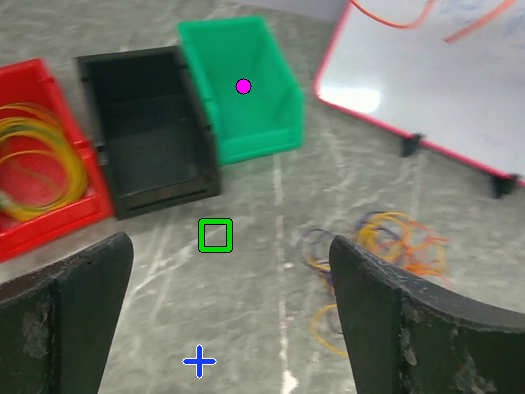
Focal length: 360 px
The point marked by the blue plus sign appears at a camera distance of thirty-five centimetres.
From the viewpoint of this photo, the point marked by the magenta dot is fifty-two centimetres away.
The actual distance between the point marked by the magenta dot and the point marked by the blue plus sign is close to thirty-seven centimetres.
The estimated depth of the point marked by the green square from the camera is forty-one centimetres.
